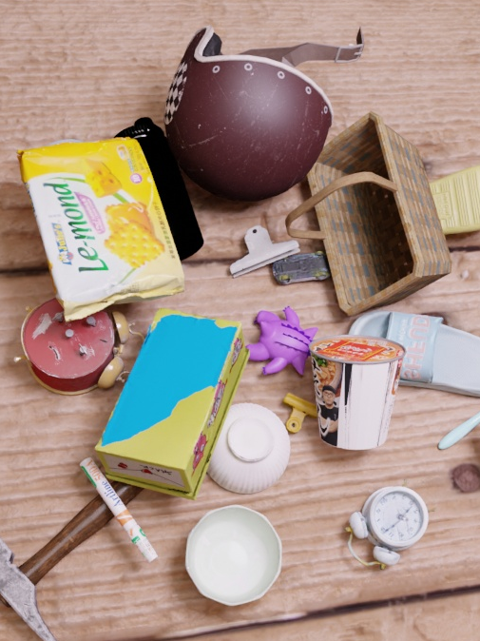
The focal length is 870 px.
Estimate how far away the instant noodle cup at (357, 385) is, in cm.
111.8
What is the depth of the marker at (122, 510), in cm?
104.5
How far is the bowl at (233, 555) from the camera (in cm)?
106.1
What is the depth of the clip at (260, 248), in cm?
121.6
